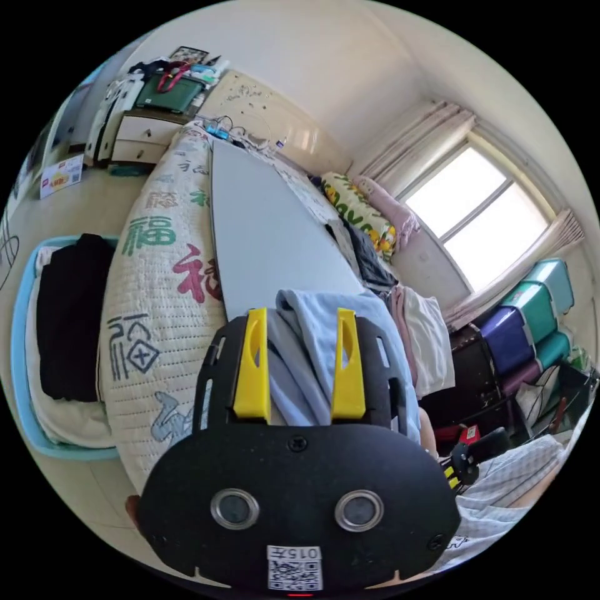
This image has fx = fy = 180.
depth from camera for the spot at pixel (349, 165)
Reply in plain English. From the viewpoint of this photo, the spot at pixel (349, 165) is 2013 millimeters away.
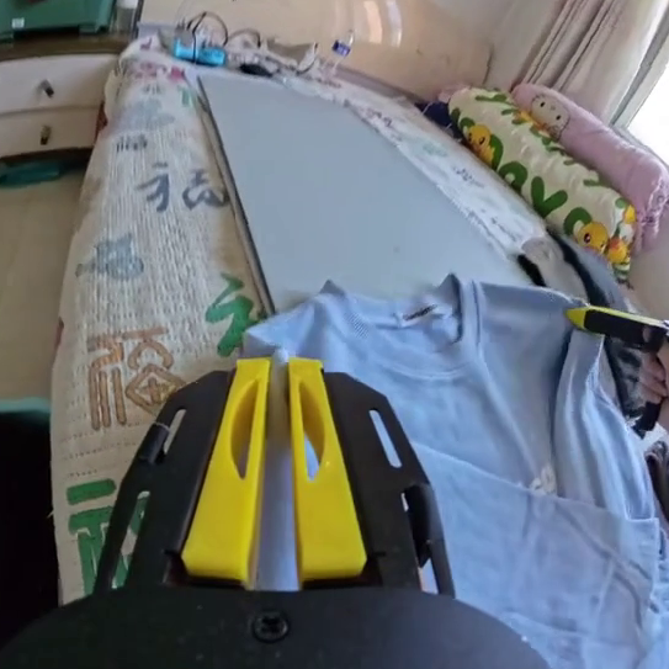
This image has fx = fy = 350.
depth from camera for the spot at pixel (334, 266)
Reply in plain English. From the viewpoint of this photo, the spot at pixel (334, 266) is 357 millimeters away.
